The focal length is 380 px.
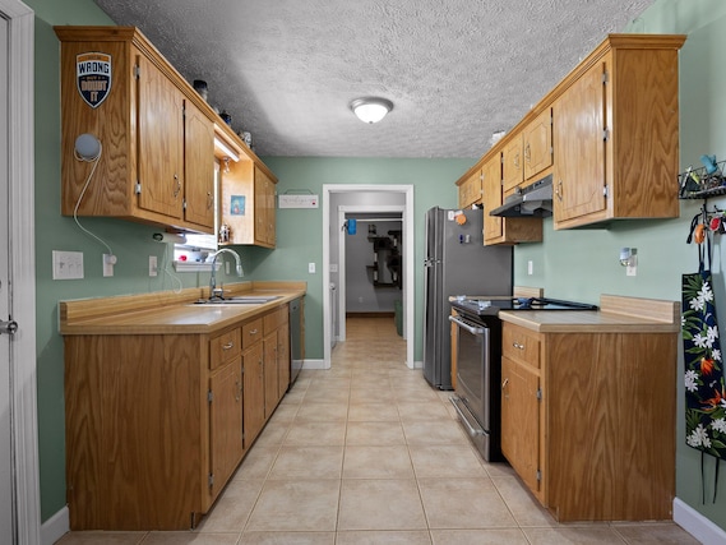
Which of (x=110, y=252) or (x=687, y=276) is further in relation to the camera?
(x=110, y=252)

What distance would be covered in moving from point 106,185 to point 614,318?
236 cm

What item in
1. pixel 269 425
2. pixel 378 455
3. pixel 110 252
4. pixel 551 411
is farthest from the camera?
pixel 269 425

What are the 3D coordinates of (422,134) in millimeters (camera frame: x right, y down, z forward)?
(559, -1277, 3541)

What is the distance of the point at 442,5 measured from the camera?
1.87 metres

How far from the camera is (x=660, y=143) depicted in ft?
5.40

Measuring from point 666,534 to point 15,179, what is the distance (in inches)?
116

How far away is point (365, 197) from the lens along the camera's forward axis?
5.71 meters

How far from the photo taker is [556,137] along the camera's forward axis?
210cm

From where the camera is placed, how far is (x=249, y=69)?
2.43 metres

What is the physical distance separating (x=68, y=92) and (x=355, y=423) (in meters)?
2.48

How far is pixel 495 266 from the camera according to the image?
3.53m

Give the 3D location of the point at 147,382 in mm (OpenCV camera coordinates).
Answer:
(-900, 459, 1614)

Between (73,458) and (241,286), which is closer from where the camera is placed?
(73,458)

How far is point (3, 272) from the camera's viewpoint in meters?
1.40

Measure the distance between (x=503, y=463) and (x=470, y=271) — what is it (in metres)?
1.75

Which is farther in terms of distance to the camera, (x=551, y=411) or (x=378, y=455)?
(x=378, y=455)

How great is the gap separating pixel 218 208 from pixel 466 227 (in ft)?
7.09

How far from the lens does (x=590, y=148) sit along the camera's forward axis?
5.89 feet

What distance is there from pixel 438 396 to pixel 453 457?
1101 mm

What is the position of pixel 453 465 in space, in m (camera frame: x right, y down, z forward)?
(0.52, 1.10, 2.17)

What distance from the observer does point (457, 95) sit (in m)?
2.77

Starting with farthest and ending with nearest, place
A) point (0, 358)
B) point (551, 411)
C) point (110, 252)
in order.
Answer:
point (110, 252), point (551, 411), point (0, 358)
